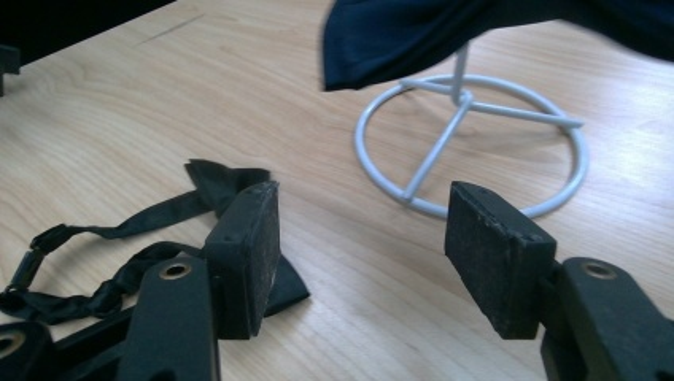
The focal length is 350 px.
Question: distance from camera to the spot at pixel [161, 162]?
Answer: 9.0 in.

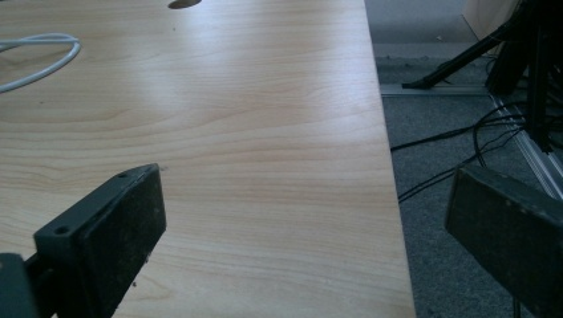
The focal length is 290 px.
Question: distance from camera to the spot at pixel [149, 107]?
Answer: 9.1 in.

